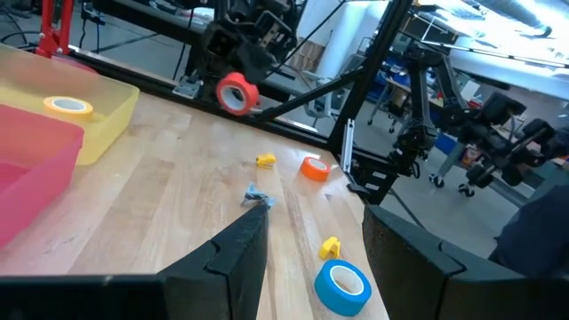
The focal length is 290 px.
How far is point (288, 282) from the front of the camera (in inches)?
13.10

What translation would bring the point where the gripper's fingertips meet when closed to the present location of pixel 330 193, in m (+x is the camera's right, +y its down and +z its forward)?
(0.078, 0.041, 0.473)

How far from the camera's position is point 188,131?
0.583m

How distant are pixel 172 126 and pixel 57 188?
0.944 ft

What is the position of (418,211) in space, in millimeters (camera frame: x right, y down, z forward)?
(1342, 487, 2925)

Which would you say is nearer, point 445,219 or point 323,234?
point 323,234

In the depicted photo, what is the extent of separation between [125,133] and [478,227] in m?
3.676

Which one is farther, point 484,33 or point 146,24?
point 484,33

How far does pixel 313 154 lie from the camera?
2.418 feet

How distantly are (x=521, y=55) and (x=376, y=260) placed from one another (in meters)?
5.951

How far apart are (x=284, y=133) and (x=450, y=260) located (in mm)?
715

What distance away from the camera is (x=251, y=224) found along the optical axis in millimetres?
86

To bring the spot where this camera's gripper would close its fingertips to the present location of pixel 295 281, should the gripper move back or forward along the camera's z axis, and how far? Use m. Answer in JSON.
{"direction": "forward", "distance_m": 0.229}

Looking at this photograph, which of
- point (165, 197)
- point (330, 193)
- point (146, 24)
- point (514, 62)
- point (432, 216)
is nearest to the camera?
point (165, 197)

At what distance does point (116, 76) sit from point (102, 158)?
1.140ft

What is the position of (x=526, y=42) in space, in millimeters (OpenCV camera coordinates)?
(3714, -1875, 4409)

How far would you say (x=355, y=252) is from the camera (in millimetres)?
437

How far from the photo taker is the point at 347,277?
0.338 meters

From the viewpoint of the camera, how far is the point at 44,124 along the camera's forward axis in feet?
1.026

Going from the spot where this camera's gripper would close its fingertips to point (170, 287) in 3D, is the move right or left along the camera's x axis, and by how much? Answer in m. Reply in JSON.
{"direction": "left", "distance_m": 0.025}

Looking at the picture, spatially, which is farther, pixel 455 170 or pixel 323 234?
pixel 455 170

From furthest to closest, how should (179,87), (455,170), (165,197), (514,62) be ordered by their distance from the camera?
1. (514,62)
2. (455,170)
3. (179,87)
4. (165,197)

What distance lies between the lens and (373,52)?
0.711 metres

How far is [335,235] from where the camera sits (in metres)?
0.456

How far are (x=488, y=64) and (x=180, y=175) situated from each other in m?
5.733

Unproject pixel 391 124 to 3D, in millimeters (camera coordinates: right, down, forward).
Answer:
(1932, -725, 5295)

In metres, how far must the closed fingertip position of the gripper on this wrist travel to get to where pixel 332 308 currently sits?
0.256
